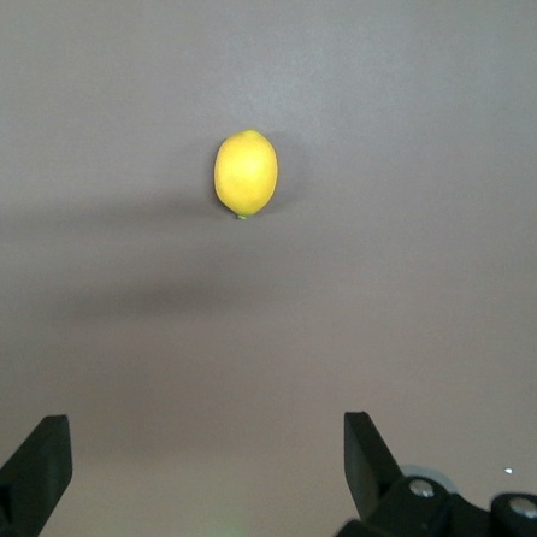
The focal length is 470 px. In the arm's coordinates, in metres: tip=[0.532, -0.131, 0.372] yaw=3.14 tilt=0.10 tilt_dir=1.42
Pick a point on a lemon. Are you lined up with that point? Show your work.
Lemon: pixel (245, 164)
Going straight down, the gripper lands at: (230, 232)
Offset right in the picture: about 0.017 m
Offset up in the picture: about 0.077 m
Picture right, in the arm's axes = (cos(yaw), sin(yaw)) = (cos(3.14), sin(3.14)) = (-1.000, 0.002)
Picture up, in the arm's axes = (-sin(yaw), cos(yaw)) = (-0.002, -1.000)
Move = offset right * picture right + offset up * picture up = 0.017 * (-1.000, 0.002) + 0.077 * (-0.002, -1.000) = (-0.017, -0.077) m
Target = tip + move = (0.532, -0.131) + (-0.017, -0.077) = (0.515, -0.208) m
Distance to move = sqrt((-0.017)^2 + (-0.077)^2) = 0.079 m
Lined up (within 0.02 m)? 0.079 >= 0.02, so no
